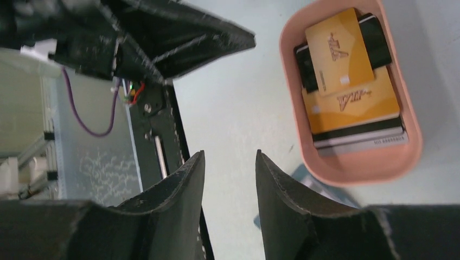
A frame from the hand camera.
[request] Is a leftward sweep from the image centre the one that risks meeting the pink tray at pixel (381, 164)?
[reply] no
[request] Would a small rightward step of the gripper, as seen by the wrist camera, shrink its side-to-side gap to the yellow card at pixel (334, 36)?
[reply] yes
